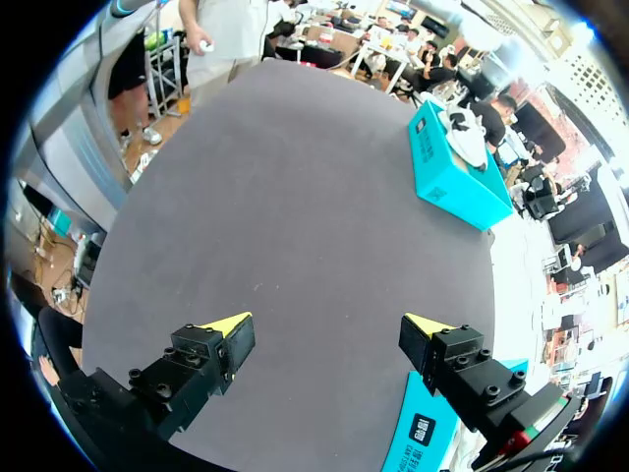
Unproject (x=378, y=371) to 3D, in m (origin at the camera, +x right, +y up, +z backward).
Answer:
(0.088, -0.226, -0.304)

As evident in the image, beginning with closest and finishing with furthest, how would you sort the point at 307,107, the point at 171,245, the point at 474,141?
the point at 171,245 → the point at 474,141 → the point at 307,107

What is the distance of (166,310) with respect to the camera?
9.47 inches

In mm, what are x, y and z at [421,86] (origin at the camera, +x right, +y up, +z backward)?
(1302, 2189, -2083)

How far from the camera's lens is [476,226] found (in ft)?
1.737

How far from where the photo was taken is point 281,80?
554 millimetres

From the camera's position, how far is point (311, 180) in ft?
1.344

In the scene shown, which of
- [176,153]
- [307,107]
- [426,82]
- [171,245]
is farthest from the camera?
[426,82]

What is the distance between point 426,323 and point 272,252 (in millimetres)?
279

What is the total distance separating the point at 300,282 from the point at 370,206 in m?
0.218

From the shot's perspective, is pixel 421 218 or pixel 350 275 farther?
pixel 421 218

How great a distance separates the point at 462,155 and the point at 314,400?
61.8 centimetres

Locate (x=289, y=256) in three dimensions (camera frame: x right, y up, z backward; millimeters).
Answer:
(-65, -24, -339)

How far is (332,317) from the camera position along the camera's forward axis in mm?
320

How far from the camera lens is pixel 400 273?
388 millimetres

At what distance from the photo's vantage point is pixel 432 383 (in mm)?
67

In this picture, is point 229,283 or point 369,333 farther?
point 369,333

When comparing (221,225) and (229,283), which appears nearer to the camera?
(229,283)

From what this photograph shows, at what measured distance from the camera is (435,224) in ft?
1.555

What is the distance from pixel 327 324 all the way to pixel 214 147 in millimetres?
430

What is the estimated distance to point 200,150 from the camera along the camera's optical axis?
1.186 ft

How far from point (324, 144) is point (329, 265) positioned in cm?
30.2

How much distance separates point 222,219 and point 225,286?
11.7 centimetres
